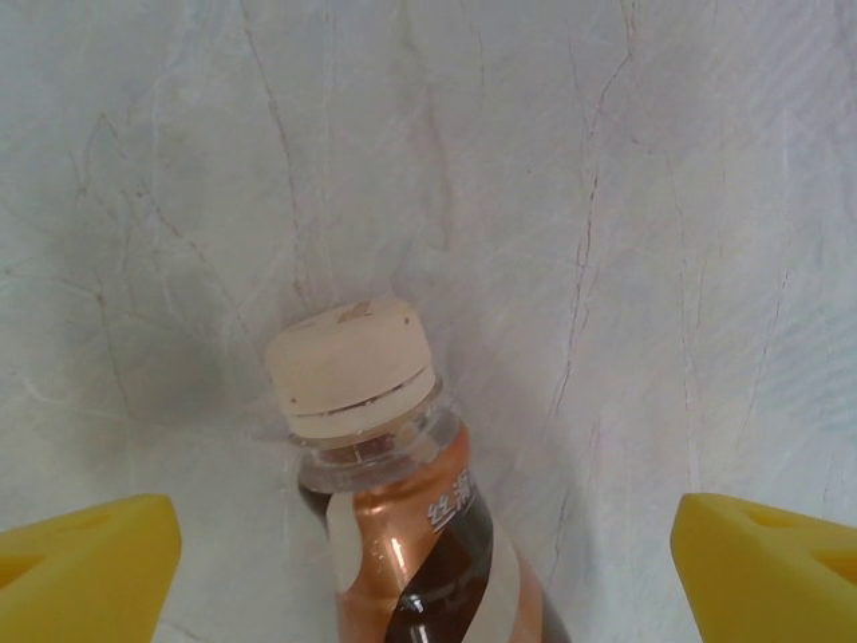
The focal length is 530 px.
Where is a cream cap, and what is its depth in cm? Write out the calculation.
Position in the image: (350, 369)
Opposite edges: (276, 394), (428, 343)
Size in pixels = sqrt((428 - 276)^2 + (394 - 343)^2) = 160 px
Actual size ≈ 3.0 cm
Depth = focal length * actual size / size in pixels = 530 * 3.0 / 160 = 9.9 cm
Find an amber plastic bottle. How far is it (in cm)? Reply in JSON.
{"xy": [430, 572], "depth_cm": 9.9}
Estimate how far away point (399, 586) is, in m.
0.098
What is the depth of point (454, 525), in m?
0.101
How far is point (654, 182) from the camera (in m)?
0.162
